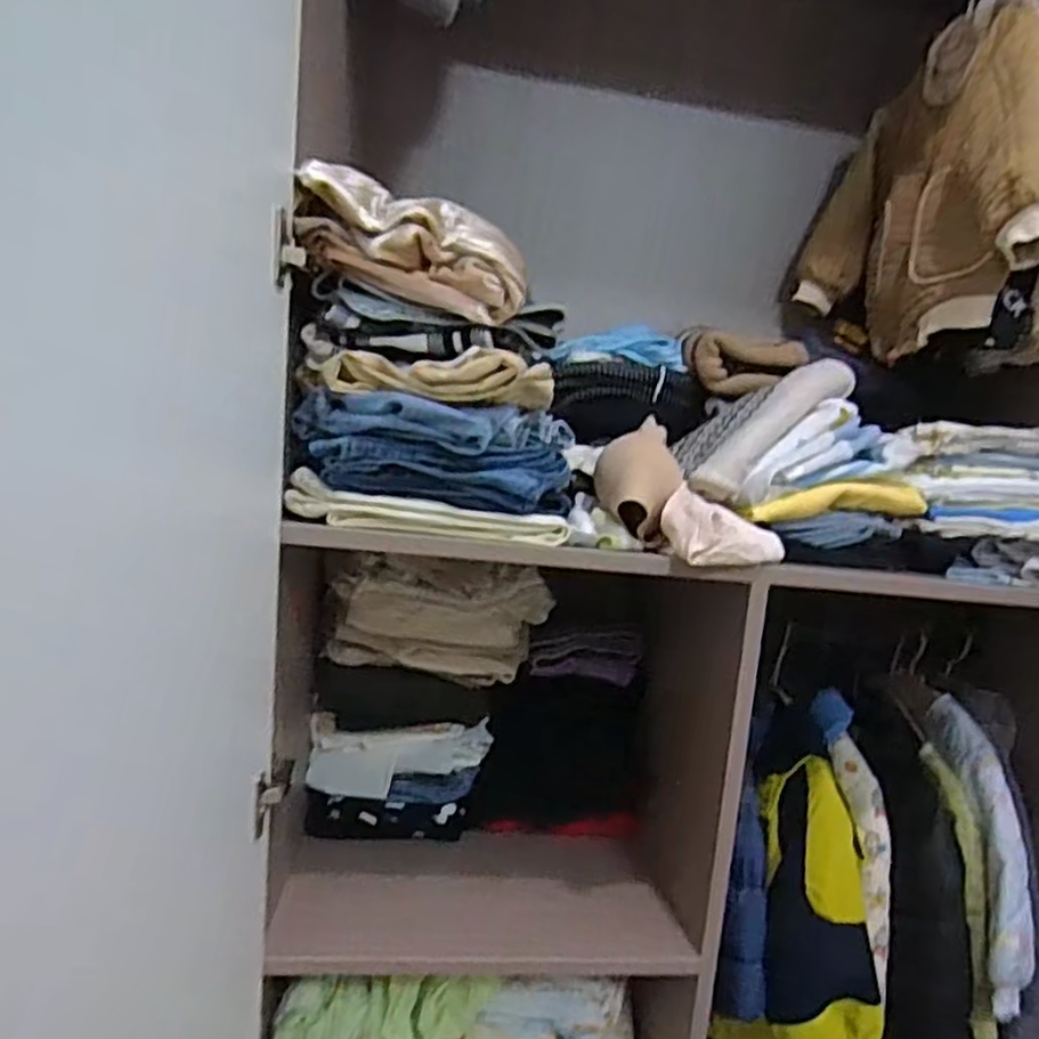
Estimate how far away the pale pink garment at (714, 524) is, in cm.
80.0
